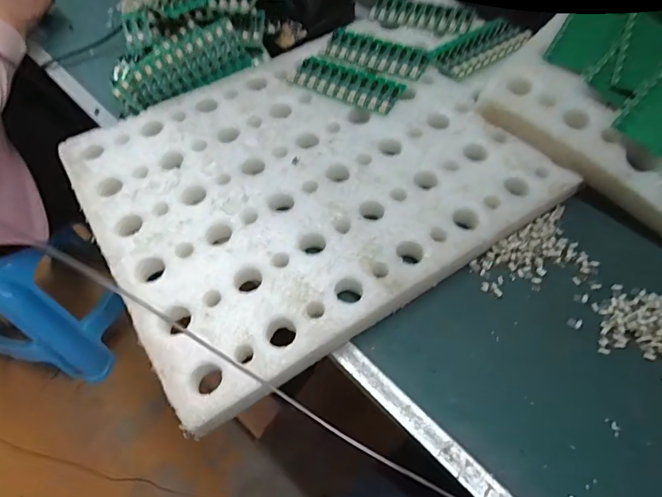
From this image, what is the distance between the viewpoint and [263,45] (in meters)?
0.58

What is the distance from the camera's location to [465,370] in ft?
1.24

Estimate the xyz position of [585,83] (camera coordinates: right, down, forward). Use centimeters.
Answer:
(26.1, -16.9, 44.7)

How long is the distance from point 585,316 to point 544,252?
72mm

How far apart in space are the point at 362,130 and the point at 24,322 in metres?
0.92

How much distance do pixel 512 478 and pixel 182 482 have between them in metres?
0.89

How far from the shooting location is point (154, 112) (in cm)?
52.3

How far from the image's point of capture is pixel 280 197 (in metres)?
0.45

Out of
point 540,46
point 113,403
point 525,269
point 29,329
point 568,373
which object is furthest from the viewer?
point 113,403

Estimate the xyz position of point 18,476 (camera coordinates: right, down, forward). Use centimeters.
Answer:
(-74.5, 54.3, 103.7)

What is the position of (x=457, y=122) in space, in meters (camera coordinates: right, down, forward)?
(0.145, -0.144, 0.500)

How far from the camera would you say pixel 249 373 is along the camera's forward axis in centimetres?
35.0

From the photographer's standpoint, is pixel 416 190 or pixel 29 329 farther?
pixel 29 329

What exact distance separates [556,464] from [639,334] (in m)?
0.14

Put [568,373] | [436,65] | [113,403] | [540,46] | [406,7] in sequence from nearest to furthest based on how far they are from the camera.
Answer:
[568,373] < [540,46] < [436,65] < [406,7] < [113,403]

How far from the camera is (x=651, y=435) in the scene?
0.34 metres

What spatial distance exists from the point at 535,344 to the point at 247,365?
0.25 m

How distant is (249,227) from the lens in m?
0.43

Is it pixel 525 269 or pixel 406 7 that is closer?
pixel 525 269

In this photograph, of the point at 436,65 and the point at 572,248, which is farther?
the point at 436,65

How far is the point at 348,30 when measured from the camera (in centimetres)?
59.6

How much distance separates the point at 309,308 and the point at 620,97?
374 millimetres

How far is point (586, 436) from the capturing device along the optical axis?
0.35 metres
